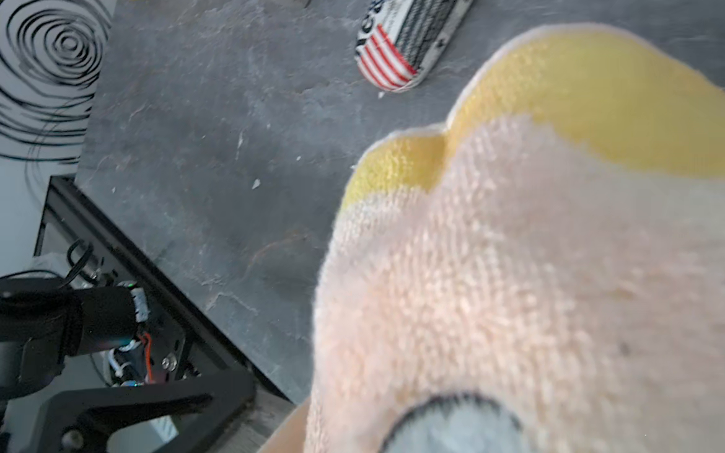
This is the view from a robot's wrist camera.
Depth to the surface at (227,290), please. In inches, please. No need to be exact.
16in
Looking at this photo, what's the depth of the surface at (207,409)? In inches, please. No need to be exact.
6in
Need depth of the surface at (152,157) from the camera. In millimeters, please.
506mm
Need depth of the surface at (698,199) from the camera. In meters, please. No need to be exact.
0.06m
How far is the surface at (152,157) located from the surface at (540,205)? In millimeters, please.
522mm
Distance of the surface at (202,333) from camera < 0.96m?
yes
